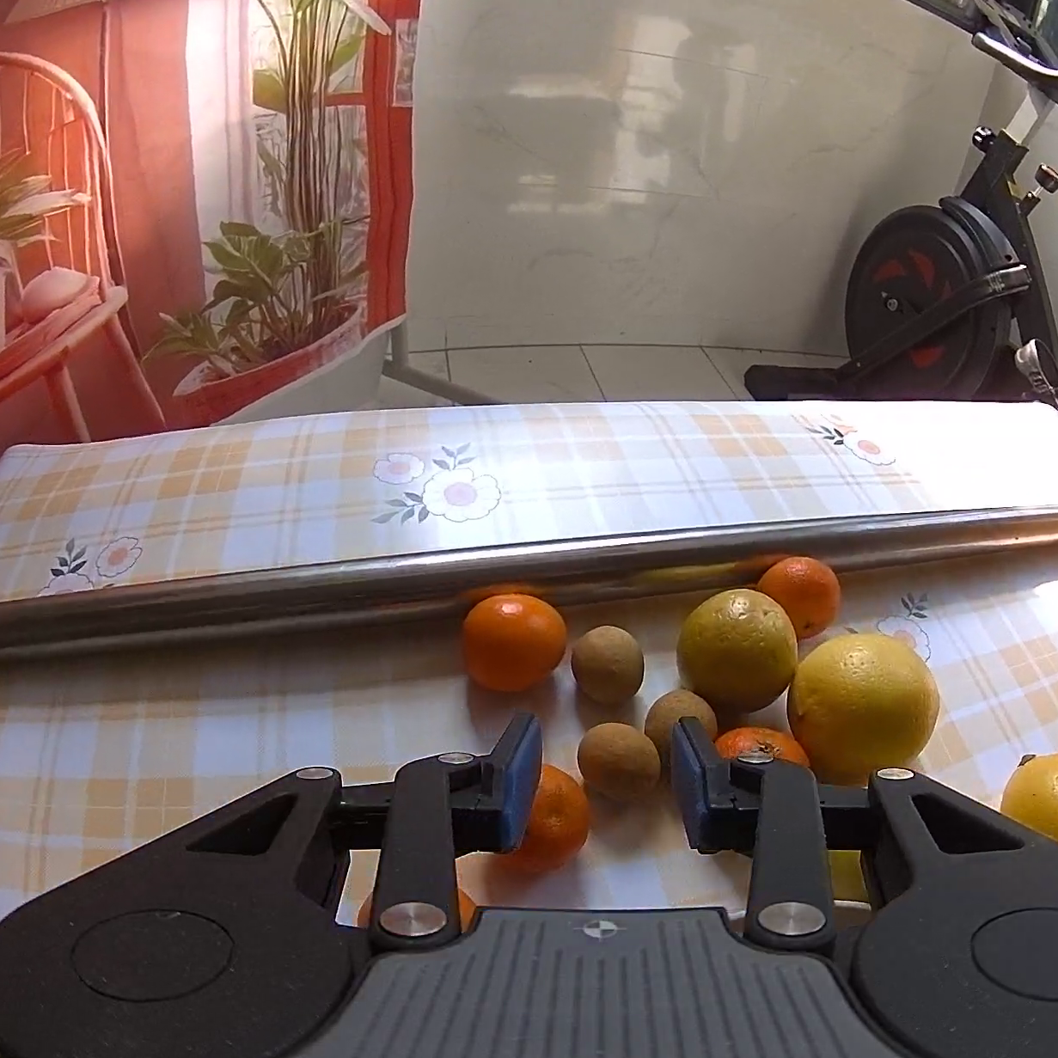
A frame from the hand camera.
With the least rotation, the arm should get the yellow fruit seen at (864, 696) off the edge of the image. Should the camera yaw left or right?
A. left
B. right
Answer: A
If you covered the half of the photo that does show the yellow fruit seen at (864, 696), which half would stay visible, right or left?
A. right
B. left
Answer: B
